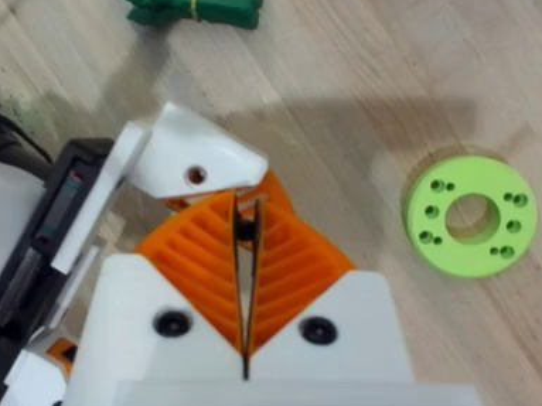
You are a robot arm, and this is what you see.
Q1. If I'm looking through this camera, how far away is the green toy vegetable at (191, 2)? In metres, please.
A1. 0.352 metres

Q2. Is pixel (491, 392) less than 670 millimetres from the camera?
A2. Yes

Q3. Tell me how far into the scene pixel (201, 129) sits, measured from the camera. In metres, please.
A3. 0.217 metres

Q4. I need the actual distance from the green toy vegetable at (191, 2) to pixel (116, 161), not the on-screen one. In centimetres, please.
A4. 19.1 centimetres

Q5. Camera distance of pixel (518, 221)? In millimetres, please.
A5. 380 millimetres

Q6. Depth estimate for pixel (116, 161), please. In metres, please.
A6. 0.207 metres

